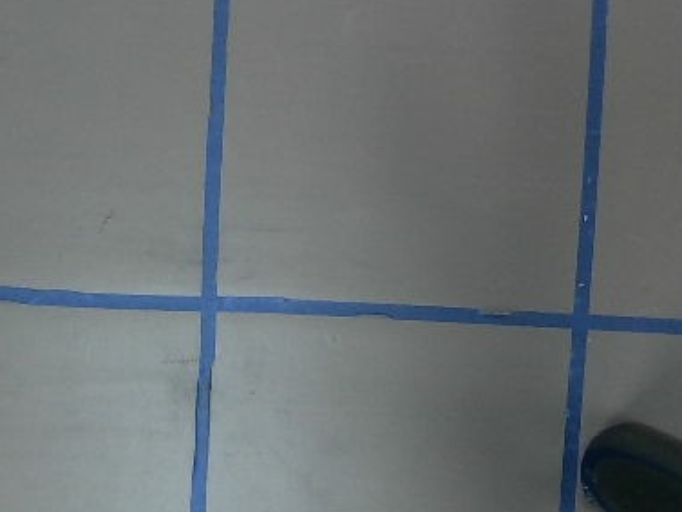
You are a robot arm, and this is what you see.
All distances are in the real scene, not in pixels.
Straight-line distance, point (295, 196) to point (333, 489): 19 centimeters.
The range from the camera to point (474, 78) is 55 centimeters.
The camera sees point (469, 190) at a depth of 55 centimeters.
